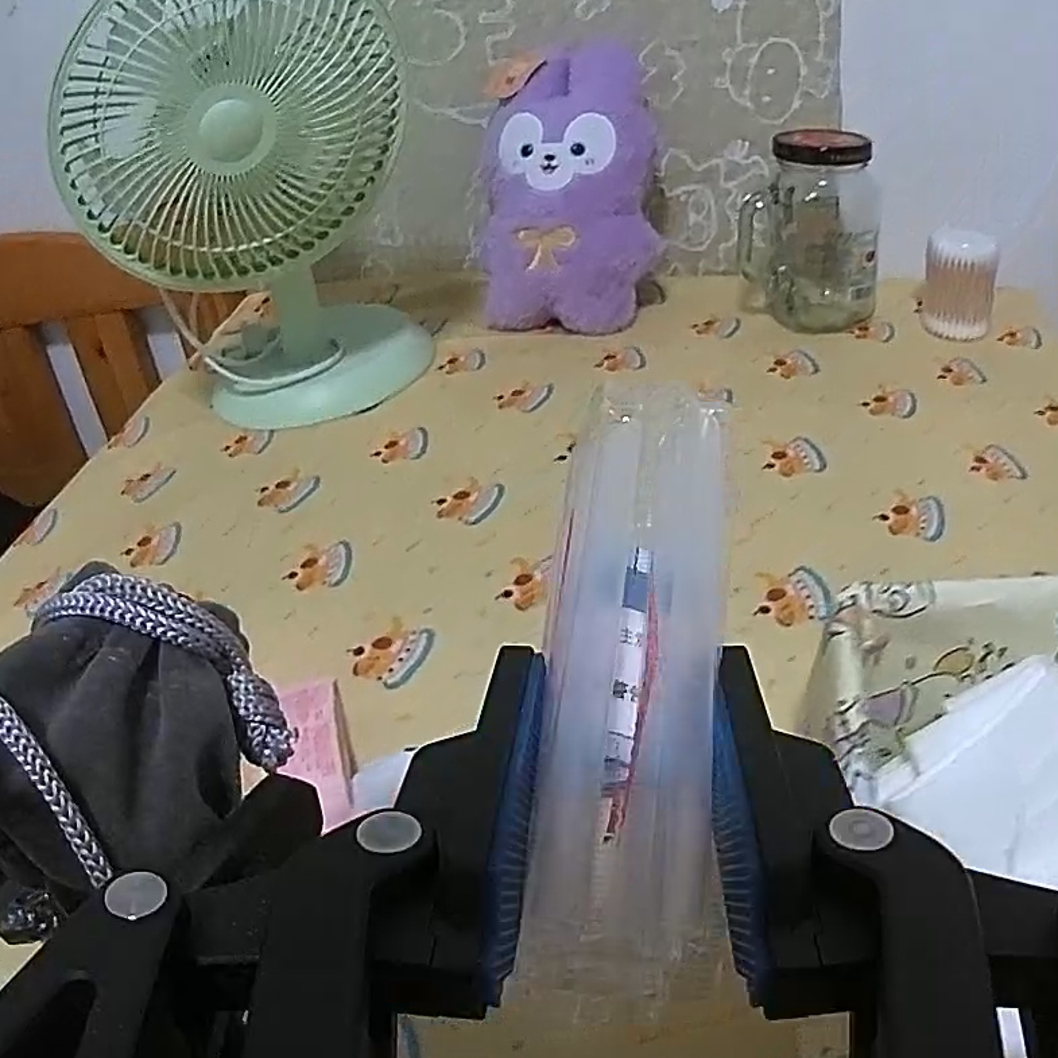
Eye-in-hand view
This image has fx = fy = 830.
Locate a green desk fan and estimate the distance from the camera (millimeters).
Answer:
[235, 169], 404mm
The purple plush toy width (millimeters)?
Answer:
roughly 124mm
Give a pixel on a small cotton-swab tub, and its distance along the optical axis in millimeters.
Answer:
[957, 264], 558mm
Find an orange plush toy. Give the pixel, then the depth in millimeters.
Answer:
can't see any orange plush toy
